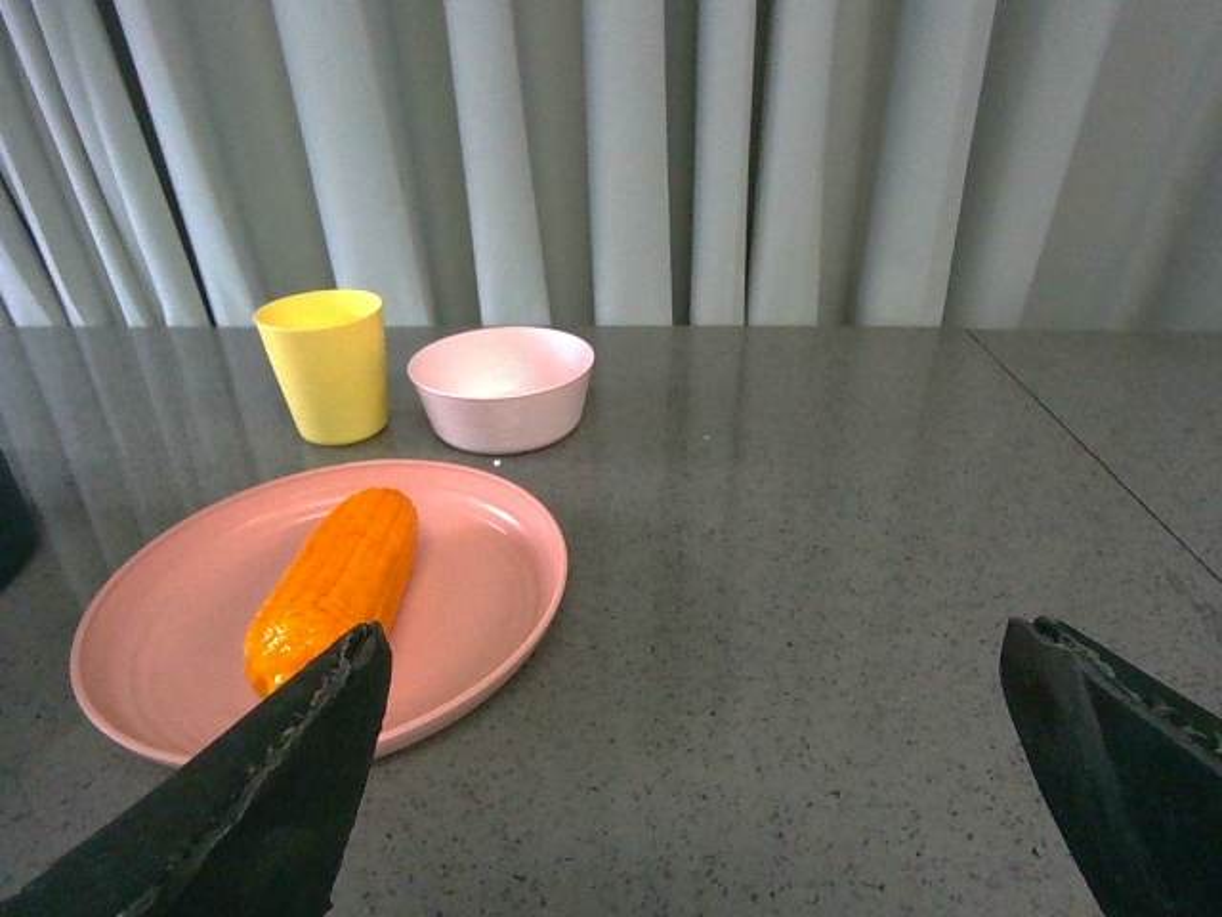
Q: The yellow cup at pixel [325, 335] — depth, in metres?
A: 0.447 metres
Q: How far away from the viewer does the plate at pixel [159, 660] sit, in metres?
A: 0.317 metres
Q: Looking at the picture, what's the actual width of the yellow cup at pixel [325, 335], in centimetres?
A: 6.6 centimetres
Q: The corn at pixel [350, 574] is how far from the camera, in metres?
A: 0.302 metres
